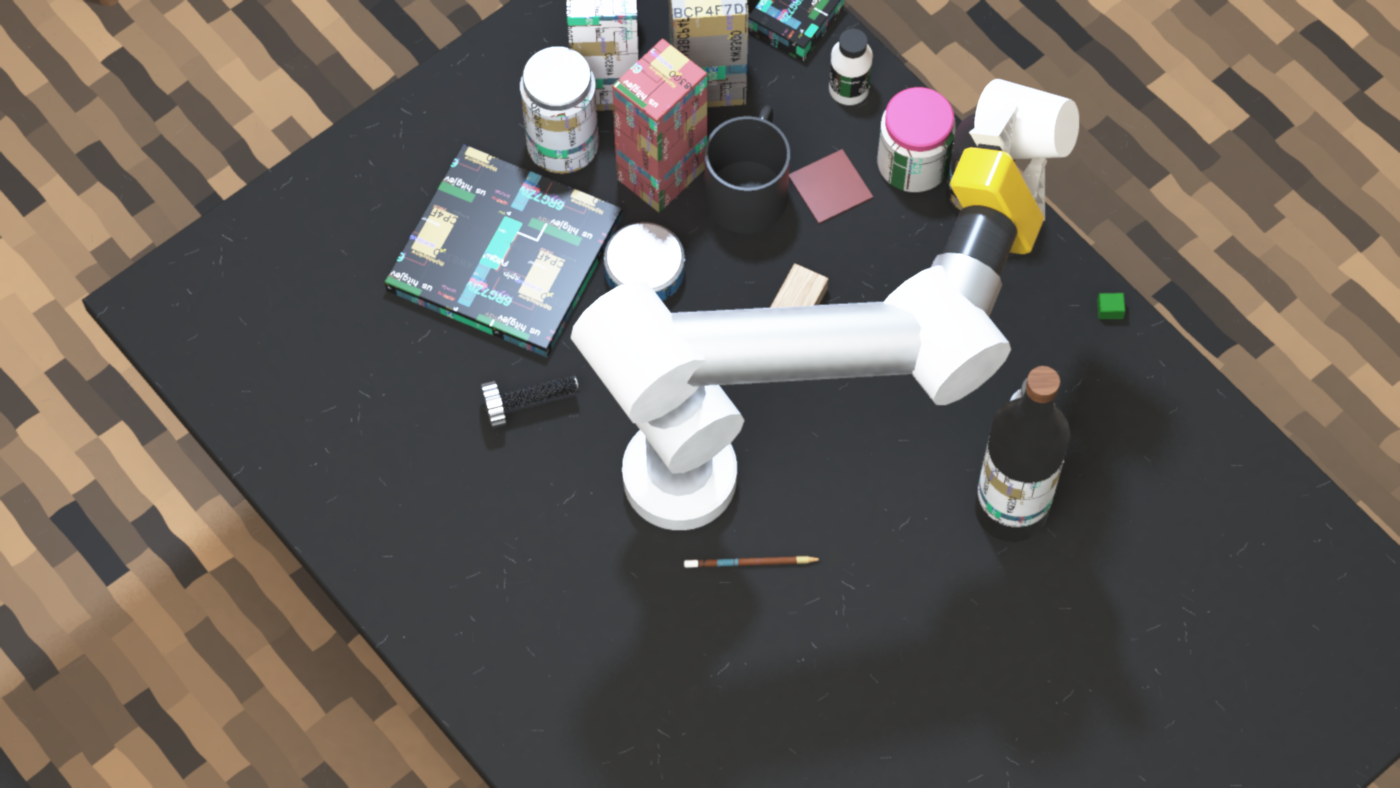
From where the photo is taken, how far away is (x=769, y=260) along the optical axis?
301.2cm

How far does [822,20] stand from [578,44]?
0.300m

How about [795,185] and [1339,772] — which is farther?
[795,185]

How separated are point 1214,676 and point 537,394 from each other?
745 mm

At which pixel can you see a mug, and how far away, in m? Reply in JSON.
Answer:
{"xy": [747, 173], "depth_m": 3.054}

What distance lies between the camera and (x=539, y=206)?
301.6 centimetres

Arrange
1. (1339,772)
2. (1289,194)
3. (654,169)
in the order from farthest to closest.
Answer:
(1289,194)
(654,169)
(1339,772)

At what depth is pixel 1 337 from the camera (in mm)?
3668

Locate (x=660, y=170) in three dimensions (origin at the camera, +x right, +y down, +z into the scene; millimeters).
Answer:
(-42, -235, 2960)

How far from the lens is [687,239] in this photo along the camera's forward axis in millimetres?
3023

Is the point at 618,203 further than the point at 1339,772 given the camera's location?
Yes

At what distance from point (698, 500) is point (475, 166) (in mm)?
466

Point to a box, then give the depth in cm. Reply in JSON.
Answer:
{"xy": [604, 41], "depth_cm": 296.6}

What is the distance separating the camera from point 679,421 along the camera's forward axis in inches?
105.58

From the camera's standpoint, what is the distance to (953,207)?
3028 mm

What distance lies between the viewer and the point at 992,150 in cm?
264.7

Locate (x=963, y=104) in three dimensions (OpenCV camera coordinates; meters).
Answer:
(0.358, -0.393, 3.819)

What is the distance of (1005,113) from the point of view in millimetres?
2670

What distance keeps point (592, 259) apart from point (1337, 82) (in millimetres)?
1327
